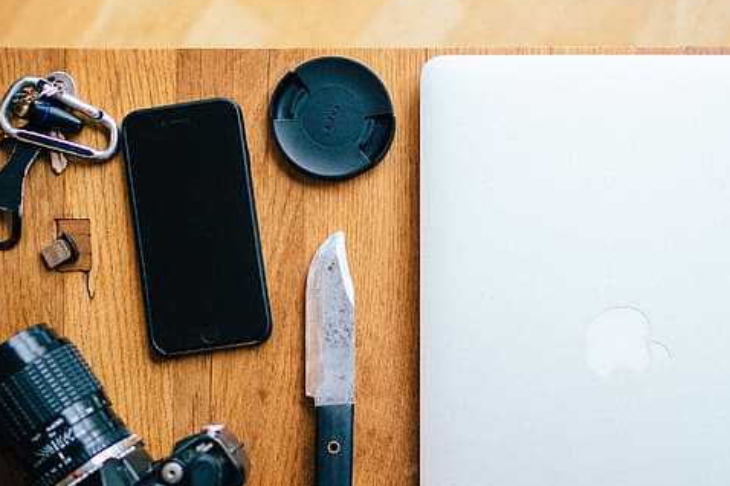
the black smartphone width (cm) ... 7.2
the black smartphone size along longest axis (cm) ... 14.4
